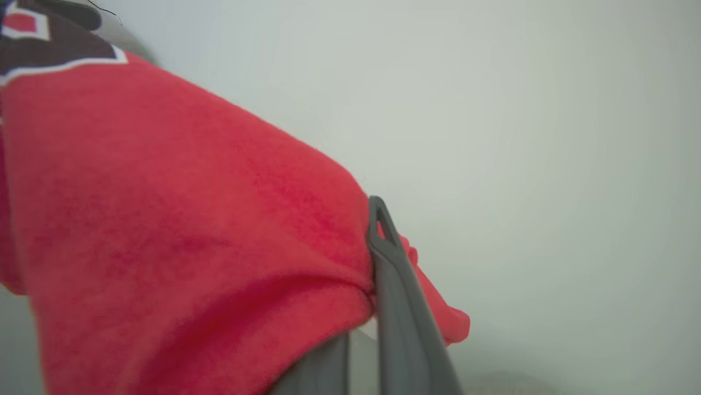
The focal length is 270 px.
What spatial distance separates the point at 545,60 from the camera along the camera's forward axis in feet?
1.164

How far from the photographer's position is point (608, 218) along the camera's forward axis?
1.156 feet

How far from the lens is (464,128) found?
44.1 cm

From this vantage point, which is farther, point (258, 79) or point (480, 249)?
point (258, 79)

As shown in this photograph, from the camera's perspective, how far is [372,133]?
21.67 inches

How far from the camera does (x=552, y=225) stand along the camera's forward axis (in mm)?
394

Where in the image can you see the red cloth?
[191, 219]

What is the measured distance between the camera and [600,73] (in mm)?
324

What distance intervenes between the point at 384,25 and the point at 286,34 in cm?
26.8

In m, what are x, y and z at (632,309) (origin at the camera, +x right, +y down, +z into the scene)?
(0.387, 0.154, 0.354)

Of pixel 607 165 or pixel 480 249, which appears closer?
pixel 607 165

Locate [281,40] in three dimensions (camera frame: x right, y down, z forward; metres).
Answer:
(-0.166, -0.375, 0.645)

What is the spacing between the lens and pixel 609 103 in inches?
12.81

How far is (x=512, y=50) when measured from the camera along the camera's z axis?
37.4cm

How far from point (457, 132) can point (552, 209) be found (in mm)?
181

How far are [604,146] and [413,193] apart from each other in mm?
283

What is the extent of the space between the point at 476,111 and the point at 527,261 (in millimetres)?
250

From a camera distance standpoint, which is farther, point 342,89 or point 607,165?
point 342,89
